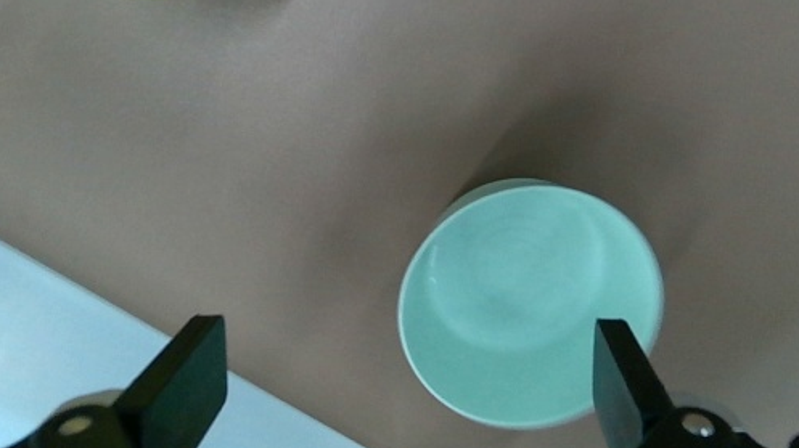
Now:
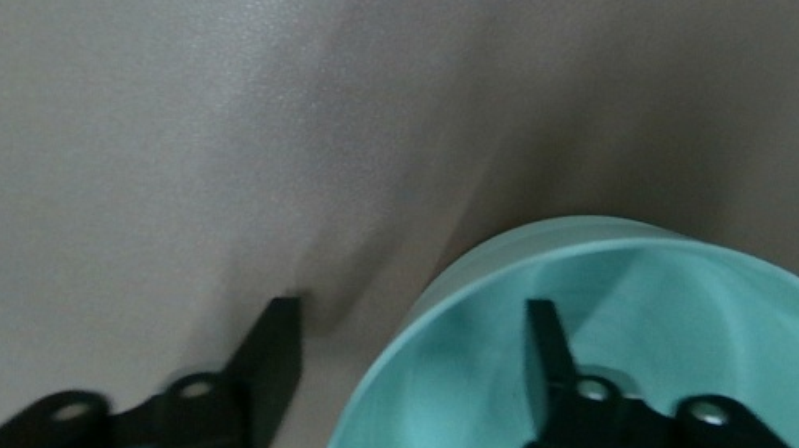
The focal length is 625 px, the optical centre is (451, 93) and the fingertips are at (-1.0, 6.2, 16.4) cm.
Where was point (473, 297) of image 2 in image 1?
[467, 213]
